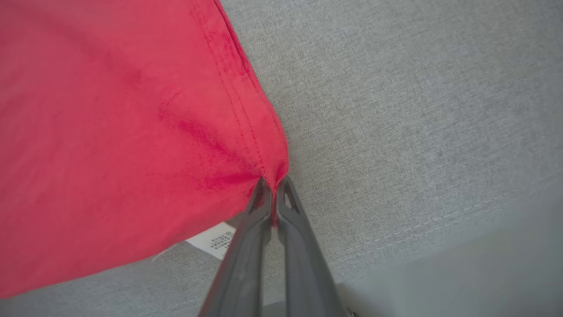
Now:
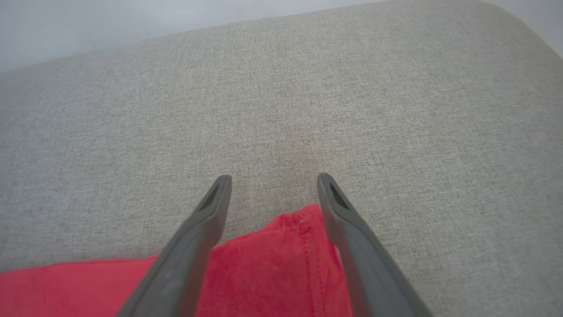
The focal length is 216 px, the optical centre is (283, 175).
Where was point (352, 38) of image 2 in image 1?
out of view
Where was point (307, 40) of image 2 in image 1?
out of view
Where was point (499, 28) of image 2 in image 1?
out of view
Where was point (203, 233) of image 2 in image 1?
on the gripper
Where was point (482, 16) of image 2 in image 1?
out of view
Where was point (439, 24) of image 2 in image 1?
out of view
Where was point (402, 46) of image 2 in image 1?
out of view
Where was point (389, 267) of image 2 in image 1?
on the gripper
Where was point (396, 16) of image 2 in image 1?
out of view
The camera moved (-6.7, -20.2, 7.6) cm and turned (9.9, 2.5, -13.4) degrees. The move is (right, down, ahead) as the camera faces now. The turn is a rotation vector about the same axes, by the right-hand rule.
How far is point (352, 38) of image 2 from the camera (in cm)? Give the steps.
Match in image 1: out of view, so can't triangulate
Depth ~ 19.3 cm
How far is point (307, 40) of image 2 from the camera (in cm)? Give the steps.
Match in image 1: out of view, so can't triangulate
Depth ~ 19.4 cm
